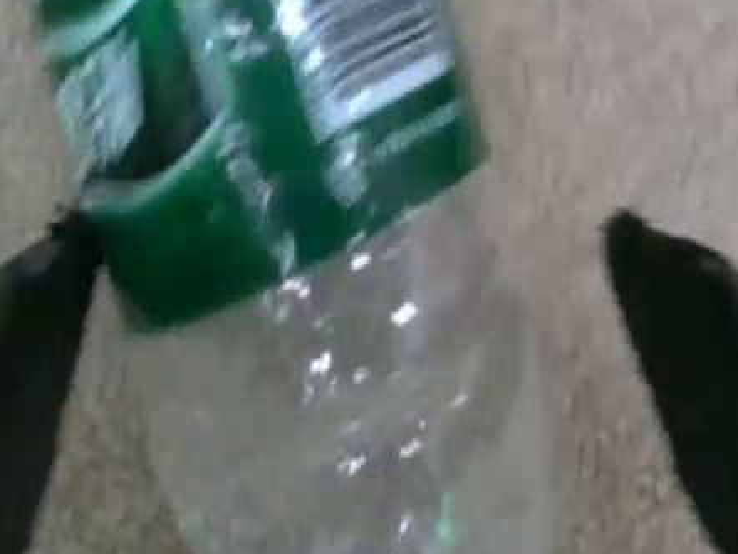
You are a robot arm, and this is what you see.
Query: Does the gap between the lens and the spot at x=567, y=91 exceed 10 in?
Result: Nope.
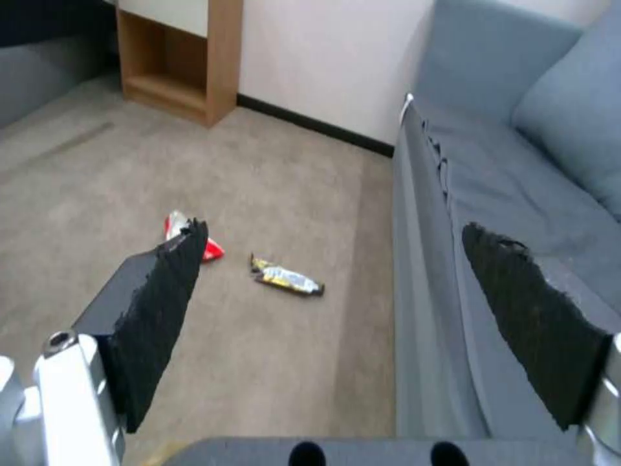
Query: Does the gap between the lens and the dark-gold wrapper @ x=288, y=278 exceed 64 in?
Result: Nope.
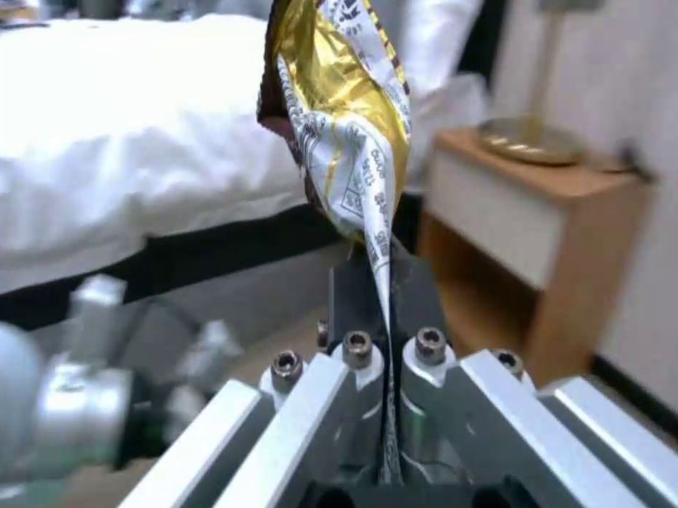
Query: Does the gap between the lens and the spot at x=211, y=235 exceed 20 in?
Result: Yep.
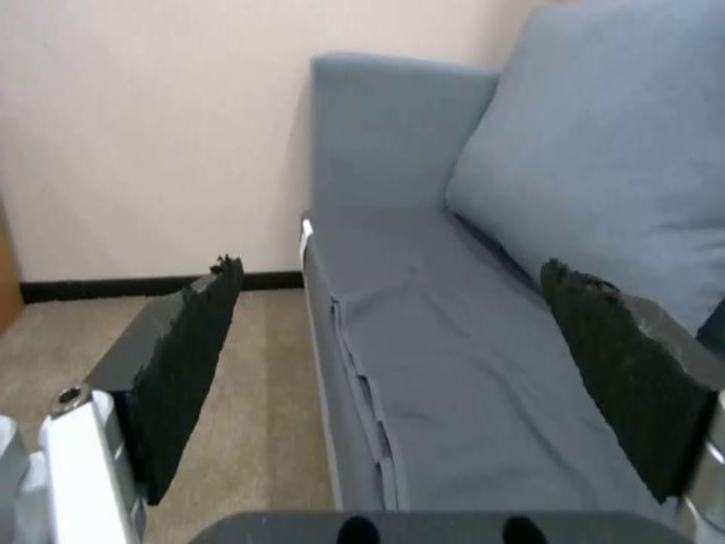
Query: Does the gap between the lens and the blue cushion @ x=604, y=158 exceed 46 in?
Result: Nope.
